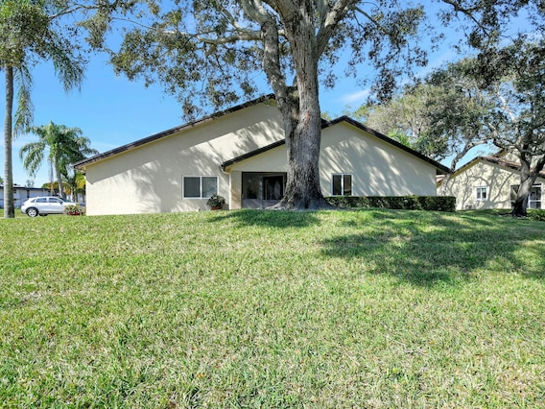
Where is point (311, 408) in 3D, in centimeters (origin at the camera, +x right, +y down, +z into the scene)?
(27, 143, 219)

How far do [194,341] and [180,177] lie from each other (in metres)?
14.1

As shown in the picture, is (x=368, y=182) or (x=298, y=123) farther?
(x=368, y=182)

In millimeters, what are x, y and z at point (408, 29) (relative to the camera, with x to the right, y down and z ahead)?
(5484, -7075, 12606)

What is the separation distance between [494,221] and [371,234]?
4.54m

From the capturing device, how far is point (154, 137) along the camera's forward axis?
15611mm

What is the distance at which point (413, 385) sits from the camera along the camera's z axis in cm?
239

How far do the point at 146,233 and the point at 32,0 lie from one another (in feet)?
42.7

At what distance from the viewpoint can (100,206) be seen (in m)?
15.5

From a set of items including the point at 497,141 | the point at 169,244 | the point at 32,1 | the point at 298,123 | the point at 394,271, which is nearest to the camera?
the point at 394,271

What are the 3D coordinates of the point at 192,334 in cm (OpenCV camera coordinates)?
(-80, 129, 308)

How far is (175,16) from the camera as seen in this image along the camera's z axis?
1170cm

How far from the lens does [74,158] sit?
3617 cm

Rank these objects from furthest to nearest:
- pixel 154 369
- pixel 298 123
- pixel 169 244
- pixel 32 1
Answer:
pixel 32 1, pixel 298 123, pixel 169 244, pixel 154 369

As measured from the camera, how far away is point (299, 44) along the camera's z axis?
31.1 feet

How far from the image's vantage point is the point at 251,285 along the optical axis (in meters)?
4.31

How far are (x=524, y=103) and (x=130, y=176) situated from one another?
22.7 m

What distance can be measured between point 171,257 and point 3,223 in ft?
24.2

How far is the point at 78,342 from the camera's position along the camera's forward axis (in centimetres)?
294

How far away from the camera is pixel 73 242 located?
6.35 meters

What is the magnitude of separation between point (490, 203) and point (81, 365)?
33162 millimetres

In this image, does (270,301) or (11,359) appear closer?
(11,359)

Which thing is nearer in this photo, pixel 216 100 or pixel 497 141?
pixel 216 100
